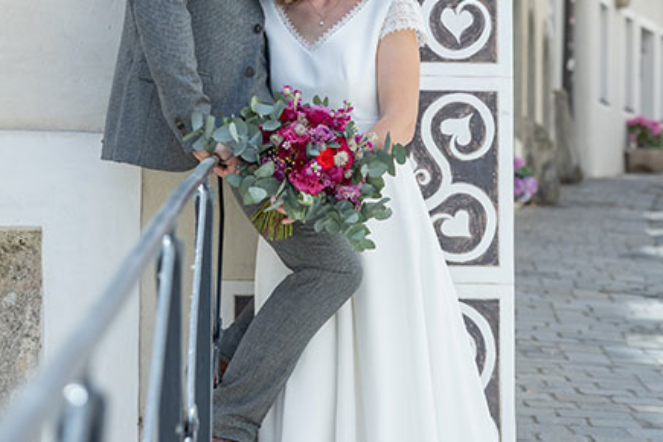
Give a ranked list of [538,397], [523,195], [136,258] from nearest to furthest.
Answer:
[136,258]
[538,397]
[523,195]

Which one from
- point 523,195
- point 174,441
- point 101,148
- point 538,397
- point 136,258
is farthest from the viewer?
point 523,195

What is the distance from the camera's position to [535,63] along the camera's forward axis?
68.8 ft

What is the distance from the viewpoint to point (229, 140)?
4171mm

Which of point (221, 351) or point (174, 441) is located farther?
point (221, 351)

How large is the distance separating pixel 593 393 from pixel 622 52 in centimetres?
1851

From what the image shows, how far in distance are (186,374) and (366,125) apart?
2.96 ft

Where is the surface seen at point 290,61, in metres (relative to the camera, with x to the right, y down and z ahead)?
(-0.10, -0.39, 4.60)

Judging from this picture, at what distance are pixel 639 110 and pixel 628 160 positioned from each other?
1.42m

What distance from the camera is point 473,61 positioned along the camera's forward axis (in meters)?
5.22

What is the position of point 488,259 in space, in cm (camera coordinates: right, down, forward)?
(44, 11, 524)

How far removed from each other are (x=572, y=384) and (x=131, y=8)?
421 centimetres

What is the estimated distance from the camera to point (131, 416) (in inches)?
204

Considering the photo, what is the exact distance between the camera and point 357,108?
455 centimetres

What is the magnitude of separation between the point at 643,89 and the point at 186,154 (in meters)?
23.6

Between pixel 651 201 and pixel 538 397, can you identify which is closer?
pixel 538 397

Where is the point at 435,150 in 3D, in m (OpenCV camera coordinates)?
(0.29, -0.20, 5.23)

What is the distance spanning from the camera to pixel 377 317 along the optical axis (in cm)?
457

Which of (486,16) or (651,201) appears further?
(651,201)

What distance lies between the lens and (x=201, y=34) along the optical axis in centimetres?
462

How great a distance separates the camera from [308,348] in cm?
460

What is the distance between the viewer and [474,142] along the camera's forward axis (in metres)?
5.23

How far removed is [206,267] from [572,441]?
11.6 ft
